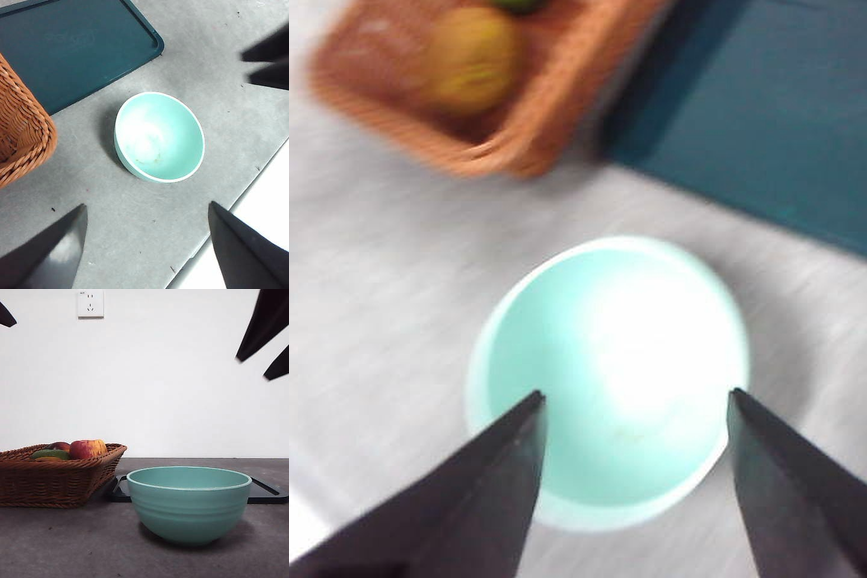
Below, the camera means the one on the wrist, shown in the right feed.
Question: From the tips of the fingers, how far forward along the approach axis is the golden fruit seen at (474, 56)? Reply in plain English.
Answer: For the fingertips to be even with the golden fruit seen at (474, 56), the arm must advance 10.7 inches.

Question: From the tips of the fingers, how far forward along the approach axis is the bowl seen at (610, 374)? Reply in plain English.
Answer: For the fingertips to be even with the bowl seen at (610, 374), the arm must advance 6.0 inches.

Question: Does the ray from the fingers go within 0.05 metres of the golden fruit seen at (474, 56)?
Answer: no

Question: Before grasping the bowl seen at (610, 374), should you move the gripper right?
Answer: no

